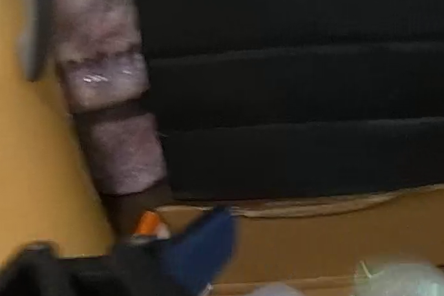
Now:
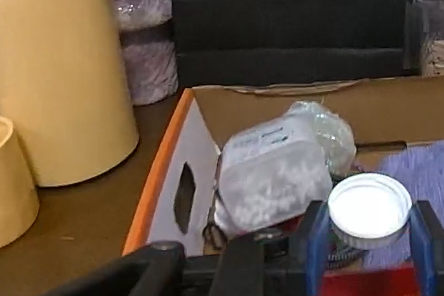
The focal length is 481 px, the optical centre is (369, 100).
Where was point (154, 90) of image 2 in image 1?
[140, 175]
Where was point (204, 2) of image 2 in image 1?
[185, 68]
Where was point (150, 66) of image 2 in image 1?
[131, 148]
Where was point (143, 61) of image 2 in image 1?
[121, 143]
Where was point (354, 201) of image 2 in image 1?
out of view
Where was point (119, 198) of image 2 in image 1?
out of view
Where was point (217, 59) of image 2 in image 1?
[210, 140]
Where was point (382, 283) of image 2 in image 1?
out of view
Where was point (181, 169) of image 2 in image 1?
out of view
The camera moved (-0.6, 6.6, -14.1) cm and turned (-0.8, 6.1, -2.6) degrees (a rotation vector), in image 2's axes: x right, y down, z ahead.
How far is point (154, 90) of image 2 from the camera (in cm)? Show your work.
Match in image 1: (140, 175)
Lens distortion: too large to triangulate
Estimated depth ≈ 52.3 cm
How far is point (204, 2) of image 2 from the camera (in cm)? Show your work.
Match in image 1: (185, 68)
Lens distortion: too large to triangulate
Estimated depth ≈ 48.5 cm
